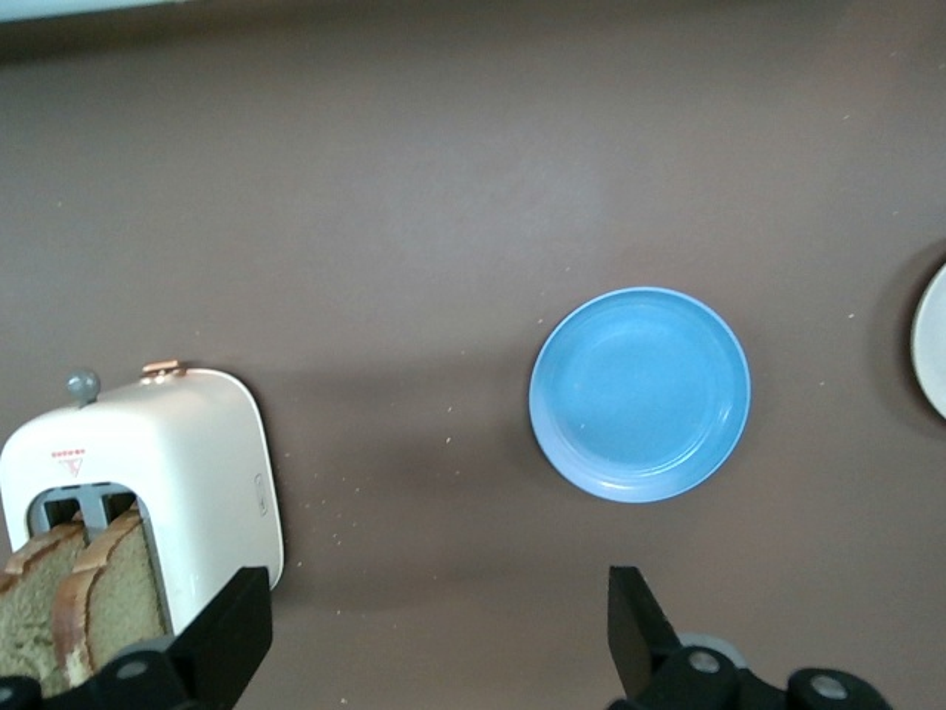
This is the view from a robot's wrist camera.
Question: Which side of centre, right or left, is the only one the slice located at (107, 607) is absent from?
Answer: right

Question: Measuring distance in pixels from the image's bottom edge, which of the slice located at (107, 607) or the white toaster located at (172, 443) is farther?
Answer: the white toaster

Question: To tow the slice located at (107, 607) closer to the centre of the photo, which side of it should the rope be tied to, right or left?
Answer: right

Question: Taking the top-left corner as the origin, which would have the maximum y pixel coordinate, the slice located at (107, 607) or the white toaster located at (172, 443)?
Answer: the slice

